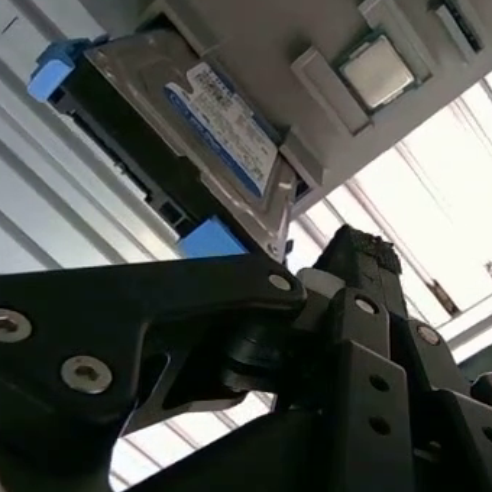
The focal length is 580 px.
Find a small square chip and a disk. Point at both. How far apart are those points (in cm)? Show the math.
Small square chip: at (376, 71), depth ≈ 31.8 cm
Disk: at (203, 132), depth ≈ 23.5 cm
Difference in the image plane ≈ 9.8 cm
Depth difference = 31.8 - 23.5 = 8.3 cm
Total distance = √(difference in the image plane² + depth difference²) = √(9.8² + 8.3²) = 12.8 cm
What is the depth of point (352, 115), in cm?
33.1
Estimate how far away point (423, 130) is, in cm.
35.1
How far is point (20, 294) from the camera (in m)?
0.08
